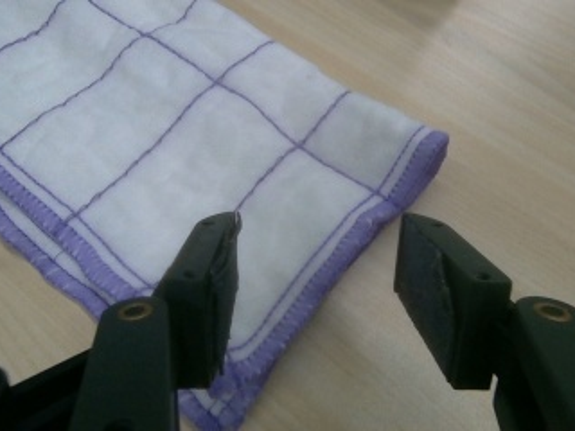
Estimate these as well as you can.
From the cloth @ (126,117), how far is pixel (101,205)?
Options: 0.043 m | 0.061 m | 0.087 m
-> 0.043 m
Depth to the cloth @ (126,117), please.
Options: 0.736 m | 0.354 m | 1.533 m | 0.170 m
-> 0.170 m
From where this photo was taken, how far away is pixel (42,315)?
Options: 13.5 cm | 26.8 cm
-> 13.5 cm
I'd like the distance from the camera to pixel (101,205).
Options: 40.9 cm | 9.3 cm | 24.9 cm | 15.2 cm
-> 15.2 cm
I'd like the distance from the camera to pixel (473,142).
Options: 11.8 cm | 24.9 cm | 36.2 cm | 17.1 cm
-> 17.1 cm
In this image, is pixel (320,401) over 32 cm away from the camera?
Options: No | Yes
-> No
